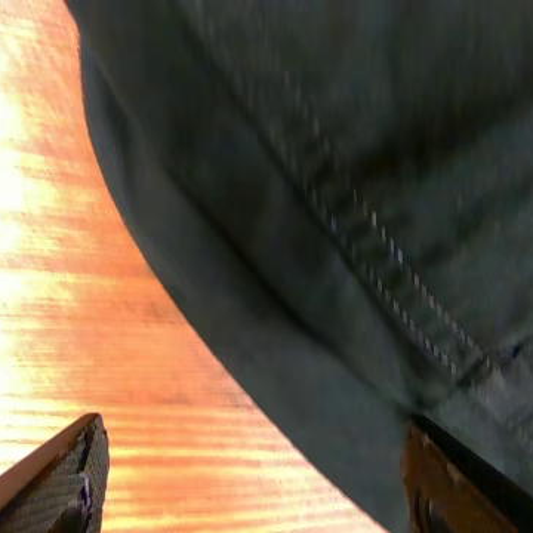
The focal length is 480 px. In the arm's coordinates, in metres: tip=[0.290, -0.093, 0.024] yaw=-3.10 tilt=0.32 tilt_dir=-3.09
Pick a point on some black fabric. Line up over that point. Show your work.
Black fabric: at (416, 176)
Going straight down, the gripper lands at: (211, 335)
Offset right in the picture ~ 0.058 m
Offset up in the picture ~ 0.039 m
Picture right, in the arm's axes = (cos(yaw), sin(yaw)) = (cos(-3.10), sin(-3.10)) = (-0.999, -0.042)
Picture up, in the arm's axes = (-sin(yaw), cos(yaw)) = (0.042, -0.999)
Move = offset right * picture right + offset up * picture up = 0.058 * (-0.999, -0.042) + 0.039 * (0.042, -0.999) = (-0.056, -0.041) m
New position = tip + move = (0.290, -0.093) + (-0.056, -0.041) = (0.234, -0.134) m
Distance to move = sqrt((-0.056)**2 + (-0.041)**2) = 0.069 m
Lined up to begin with (within 0.02 m)? 0.069 >= 0.02, so no
